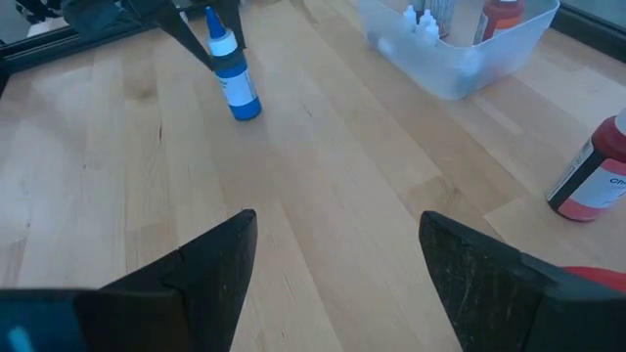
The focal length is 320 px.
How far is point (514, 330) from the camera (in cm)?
6.5
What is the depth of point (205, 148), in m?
0.340
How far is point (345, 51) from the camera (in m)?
0.414
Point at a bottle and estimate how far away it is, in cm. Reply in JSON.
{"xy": [227, 53], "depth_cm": 29.7}
